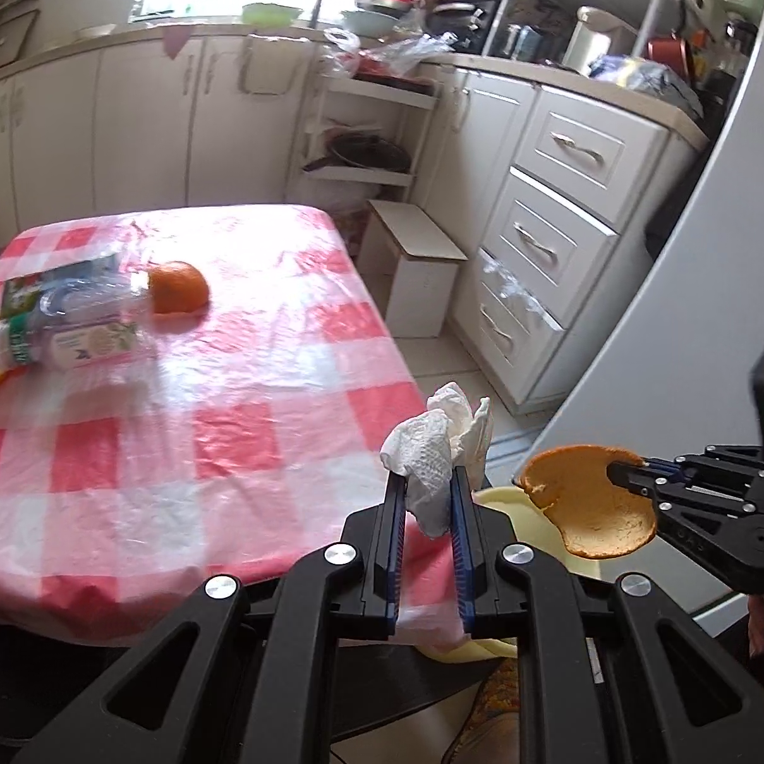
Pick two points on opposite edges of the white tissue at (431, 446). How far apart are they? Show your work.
Real size ≈ 3.5 cm
Opposite edges: (400, 423), (481, 484)
Size in pixels = √((481 - 400)² + (484 - 423)²) = 101 px
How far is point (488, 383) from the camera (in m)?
1.02
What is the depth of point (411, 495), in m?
0.11
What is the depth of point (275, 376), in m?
0.27
